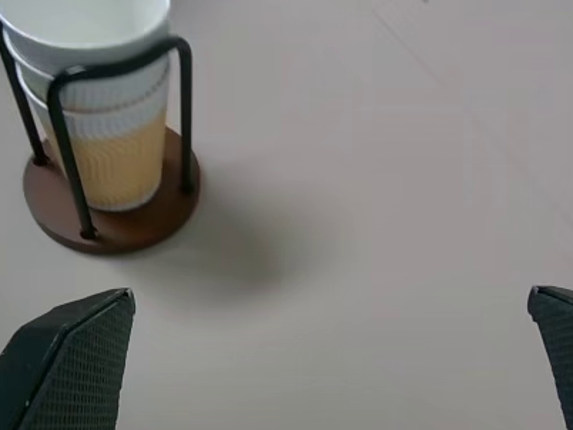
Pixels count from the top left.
far object point (545, 331) vs point (96, 172)	point (96, 172)
d(point (563, 409), point (96, 172))	24 cm
which farther point (563, 409) or point (56, 201)	point (56, 201)
point (90, 207) depth	32 cm
depth to point (220, 264)	32 cm
sensor-to-point (258, 329) distance	30 cm
